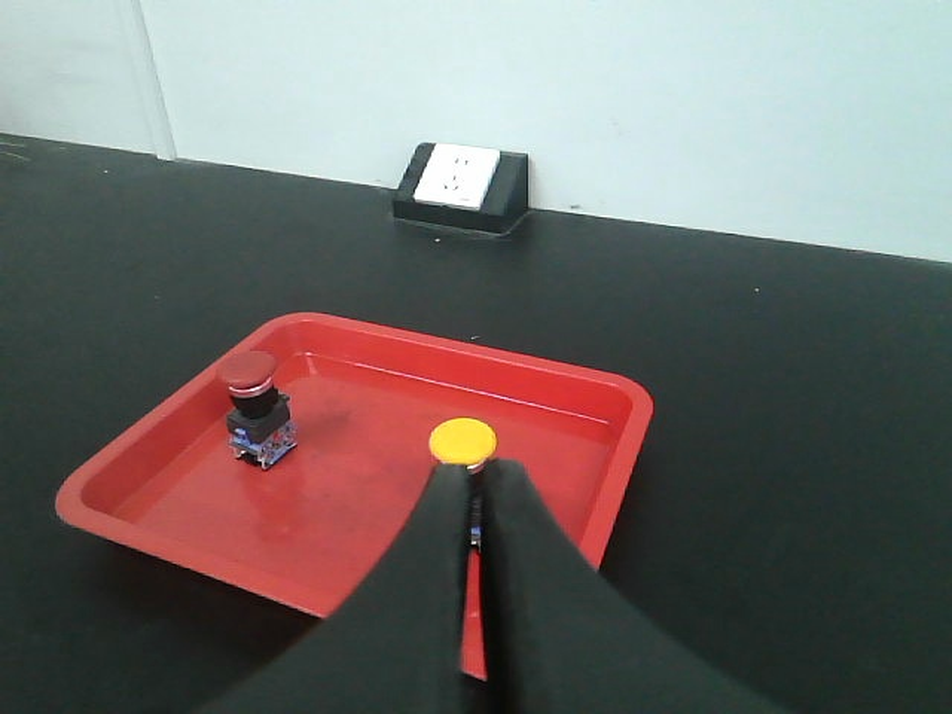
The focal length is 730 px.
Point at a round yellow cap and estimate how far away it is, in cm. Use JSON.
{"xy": [464, 439], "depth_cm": 42.1}
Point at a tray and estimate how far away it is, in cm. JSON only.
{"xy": [295, 531], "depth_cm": 46.5}
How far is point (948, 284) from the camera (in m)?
0.719
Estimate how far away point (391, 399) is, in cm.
58.0
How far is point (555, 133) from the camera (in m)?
0.858
